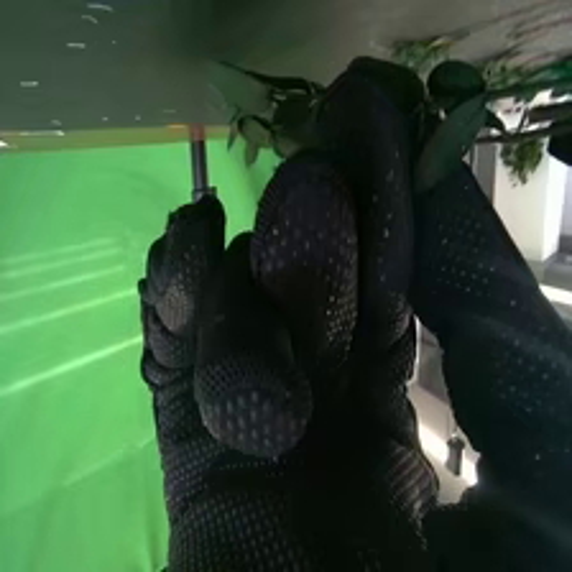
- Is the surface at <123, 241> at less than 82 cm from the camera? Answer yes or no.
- no
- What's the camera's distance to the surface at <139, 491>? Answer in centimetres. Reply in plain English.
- The z-distance from the camera to the surface at <139, 491> is 123.3 cm.
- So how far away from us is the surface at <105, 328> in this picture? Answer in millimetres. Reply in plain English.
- The distance between the lens and the surface at <105, 328> is 1103 mm.
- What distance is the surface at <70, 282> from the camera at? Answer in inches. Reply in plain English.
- The surface at <70, 282> lies at roughly 40.2 in from the camera.
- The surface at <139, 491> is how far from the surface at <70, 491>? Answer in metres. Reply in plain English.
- Straight-line distance, the surface at <70, 491> to the surface at <139, 491>: 0.245 m.
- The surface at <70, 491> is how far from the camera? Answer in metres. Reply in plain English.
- The camera sees the surface at <70, 491> at a depth of 1.081 m.
